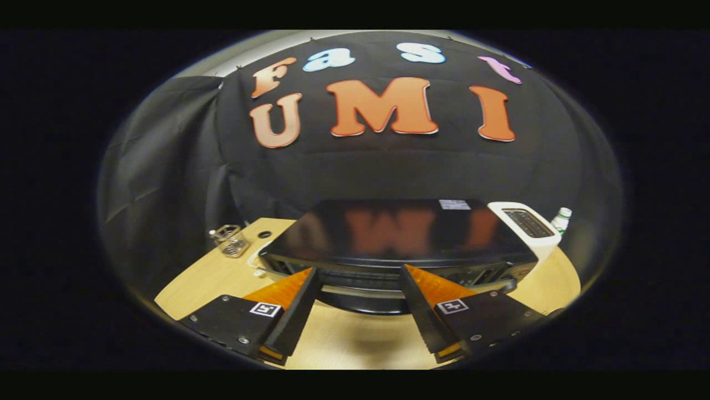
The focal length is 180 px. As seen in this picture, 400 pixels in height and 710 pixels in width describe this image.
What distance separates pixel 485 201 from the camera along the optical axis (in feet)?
1.799

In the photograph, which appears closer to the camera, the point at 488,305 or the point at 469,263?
the point at 488,305

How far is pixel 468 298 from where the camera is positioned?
0.075 metres

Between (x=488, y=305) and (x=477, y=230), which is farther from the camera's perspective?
(x=477, y=230)

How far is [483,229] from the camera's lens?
0.226 metres

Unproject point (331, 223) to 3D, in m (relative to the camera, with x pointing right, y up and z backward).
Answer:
(-0.046, -0.030, -0.300)

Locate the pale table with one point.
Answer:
(211, 278)

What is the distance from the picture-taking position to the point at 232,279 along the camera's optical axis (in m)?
0.414

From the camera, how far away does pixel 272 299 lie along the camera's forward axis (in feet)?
0.297

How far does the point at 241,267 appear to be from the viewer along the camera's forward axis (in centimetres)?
47.0

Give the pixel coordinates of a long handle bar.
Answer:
(361, 304)

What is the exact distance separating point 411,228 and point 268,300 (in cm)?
21.7

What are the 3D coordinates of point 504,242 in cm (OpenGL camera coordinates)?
(19.8, -5.5, -18.6)

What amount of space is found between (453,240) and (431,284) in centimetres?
12.9

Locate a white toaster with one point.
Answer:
(530, 225)

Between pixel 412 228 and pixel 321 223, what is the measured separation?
0.494 ft

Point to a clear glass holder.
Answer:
[232,240]

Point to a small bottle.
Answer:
[561,219]

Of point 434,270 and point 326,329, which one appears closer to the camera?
point 434,270

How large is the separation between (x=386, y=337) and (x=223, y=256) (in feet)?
2.160

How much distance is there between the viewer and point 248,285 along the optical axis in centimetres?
39.0

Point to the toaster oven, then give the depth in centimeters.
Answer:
(396,235), 24.3 centimeters

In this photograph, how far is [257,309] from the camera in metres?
0.069
